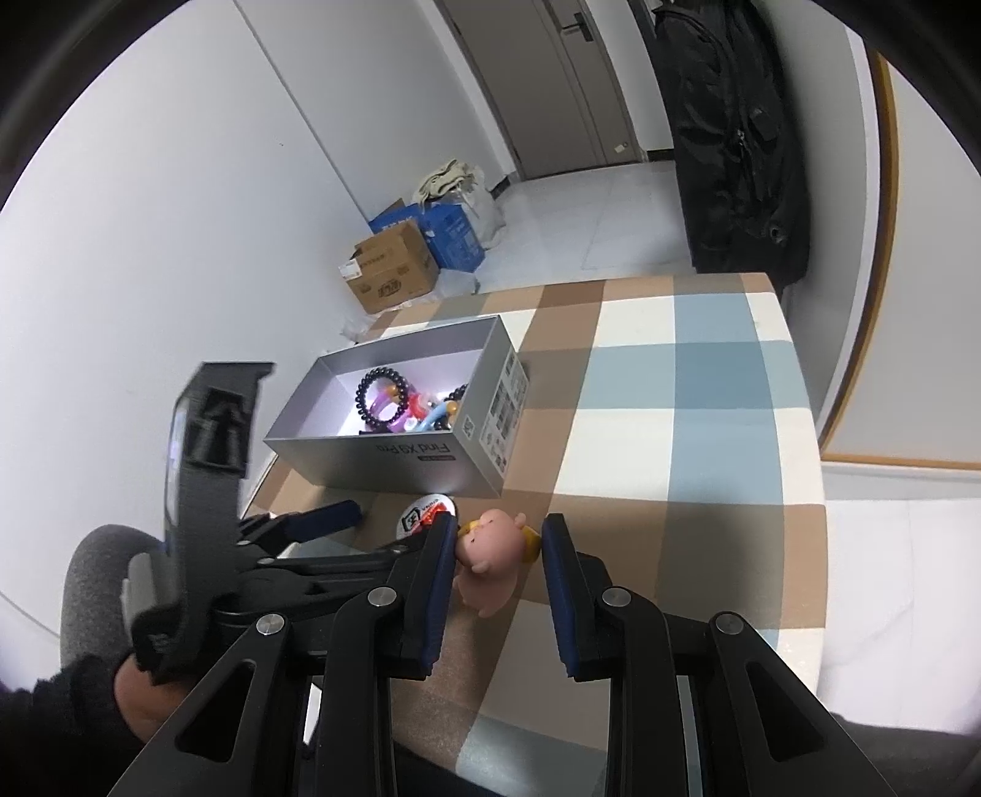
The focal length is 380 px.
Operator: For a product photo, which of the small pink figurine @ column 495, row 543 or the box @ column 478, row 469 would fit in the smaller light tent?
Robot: The small pink figurine
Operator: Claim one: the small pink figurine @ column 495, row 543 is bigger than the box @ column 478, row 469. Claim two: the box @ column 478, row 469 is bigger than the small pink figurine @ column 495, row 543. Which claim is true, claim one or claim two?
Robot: Claim two
